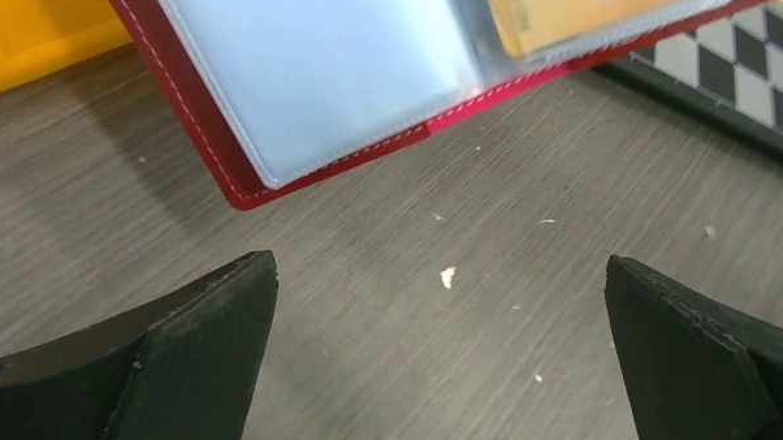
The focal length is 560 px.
**In a right-to-left scan of the image, is the red cover at column 145, row 22 met before or after the midpoint?**
after

**Would turning the camera left reduce the error in centring the red cover at column 145, row 22?**
yes

